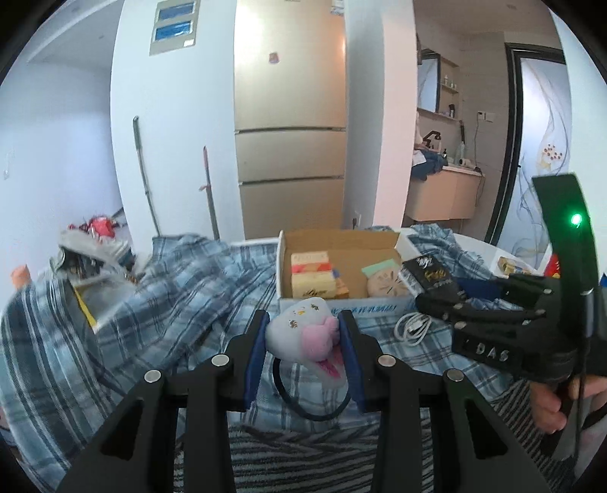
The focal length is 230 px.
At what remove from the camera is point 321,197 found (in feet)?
3.81

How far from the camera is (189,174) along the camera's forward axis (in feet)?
4.54

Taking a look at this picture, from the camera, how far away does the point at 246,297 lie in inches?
13.27

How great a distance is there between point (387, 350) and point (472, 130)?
226.9 centimetres

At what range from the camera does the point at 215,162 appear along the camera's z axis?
1397 millimetres

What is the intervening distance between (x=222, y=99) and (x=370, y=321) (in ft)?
5.04

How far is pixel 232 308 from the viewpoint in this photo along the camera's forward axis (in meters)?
0.32

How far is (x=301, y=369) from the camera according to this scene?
0.24 m

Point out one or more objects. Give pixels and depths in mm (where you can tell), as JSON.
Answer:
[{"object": "blue plaid cloth", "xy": [171, 288], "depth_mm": 308}, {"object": "open cardboard box", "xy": [379, 242], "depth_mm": 452}, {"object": "white coiled cable", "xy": [413, 326]}]

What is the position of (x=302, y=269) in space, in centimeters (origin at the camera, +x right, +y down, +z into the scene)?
(-0.1, 2.0, 32.9)

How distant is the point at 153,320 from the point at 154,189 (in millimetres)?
1509

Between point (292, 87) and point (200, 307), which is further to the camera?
point (292, 87)

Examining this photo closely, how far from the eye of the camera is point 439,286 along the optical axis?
0.588 feet

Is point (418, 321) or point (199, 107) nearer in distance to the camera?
point (418, 321)

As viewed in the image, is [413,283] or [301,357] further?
[413,283]

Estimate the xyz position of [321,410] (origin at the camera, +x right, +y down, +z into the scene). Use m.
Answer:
(0.017, 0.150, 0.190)

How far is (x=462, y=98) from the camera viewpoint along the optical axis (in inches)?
56.27

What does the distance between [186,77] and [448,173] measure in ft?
6.17
